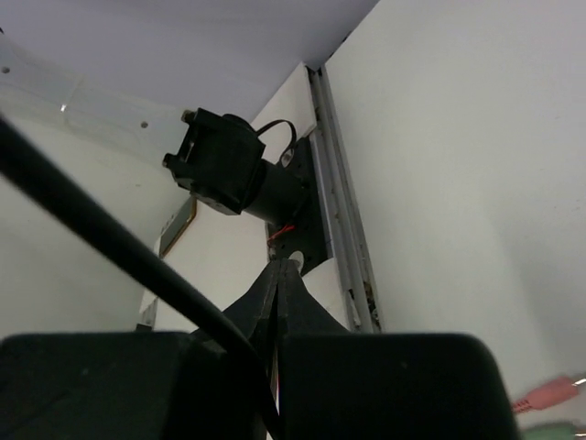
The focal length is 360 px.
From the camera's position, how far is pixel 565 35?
236mm

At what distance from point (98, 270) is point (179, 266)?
51.6cm

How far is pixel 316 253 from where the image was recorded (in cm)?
35.7

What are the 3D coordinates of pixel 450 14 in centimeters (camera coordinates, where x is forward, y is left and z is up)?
(34.0, -14.8, 19.8)

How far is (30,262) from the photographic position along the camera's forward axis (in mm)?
961

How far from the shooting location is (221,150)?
337 mm

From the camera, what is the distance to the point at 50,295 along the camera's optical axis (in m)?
0.996

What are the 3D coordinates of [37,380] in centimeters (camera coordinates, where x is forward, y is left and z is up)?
(3.1, 2.3, -1.4)

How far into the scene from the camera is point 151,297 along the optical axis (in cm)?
78.7

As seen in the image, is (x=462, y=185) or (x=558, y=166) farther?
(x=462, y=185)

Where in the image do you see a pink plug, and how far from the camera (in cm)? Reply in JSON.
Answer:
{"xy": [548, 395], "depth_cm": 17.3}

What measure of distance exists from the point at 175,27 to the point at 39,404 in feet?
2.023

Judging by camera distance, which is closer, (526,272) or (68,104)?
(526,272)

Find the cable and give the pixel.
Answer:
(111, 242)

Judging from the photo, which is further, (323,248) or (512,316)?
(323,248)

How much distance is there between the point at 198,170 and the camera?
1.087ft

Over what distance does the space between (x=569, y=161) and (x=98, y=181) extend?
2.930ft

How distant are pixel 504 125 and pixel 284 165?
27.9 centimetres

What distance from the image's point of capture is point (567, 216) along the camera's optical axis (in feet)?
0.643
